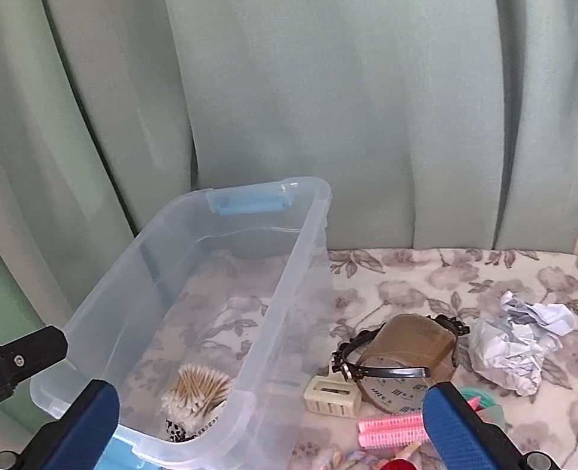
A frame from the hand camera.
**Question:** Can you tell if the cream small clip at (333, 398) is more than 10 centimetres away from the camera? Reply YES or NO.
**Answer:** YES.

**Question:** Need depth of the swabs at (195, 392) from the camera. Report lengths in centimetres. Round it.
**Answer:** About 32 centimetres.

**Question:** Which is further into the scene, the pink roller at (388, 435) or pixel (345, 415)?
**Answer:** Pixel (345, 415).

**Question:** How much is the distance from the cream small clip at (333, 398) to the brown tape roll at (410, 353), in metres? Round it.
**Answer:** About 0.09 metres.

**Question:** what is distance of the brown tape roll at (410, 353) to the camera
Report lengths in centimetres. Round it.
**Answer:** About 26 centimetres.

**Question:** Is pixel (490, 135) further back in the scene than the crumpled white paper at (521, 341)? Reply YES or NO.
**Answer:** YES.

